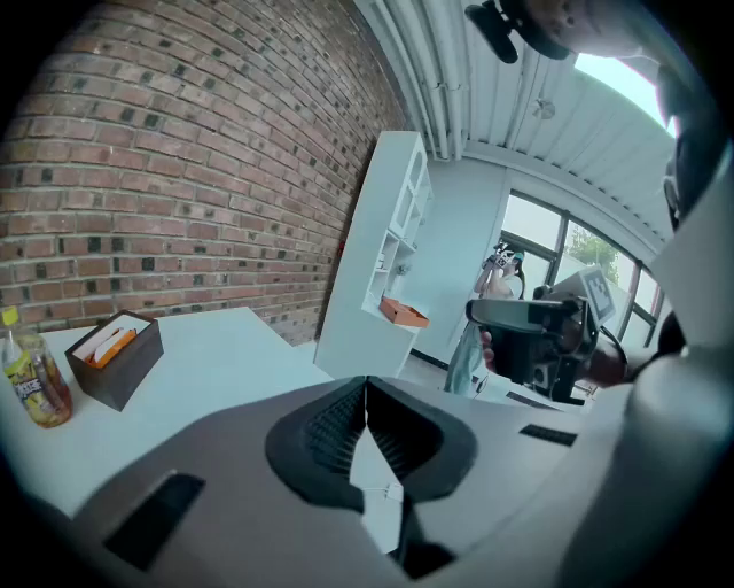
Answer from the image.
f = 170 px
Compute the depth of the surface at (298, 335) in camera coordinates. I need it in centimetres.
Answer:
111.2 centimetres
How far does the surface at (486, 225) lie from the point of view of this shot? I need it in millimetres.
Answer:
1761 millimetres
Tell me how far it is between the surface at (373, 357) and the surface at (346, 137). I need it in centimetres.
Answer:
134.4 centimetres
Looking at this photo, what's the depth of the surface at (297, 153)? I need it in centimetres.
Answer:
60.9 centimetres
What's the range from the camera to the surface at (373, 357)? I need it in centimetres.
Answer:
106.2 centimetres
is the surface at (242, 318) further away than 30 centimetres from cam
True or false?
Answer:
true
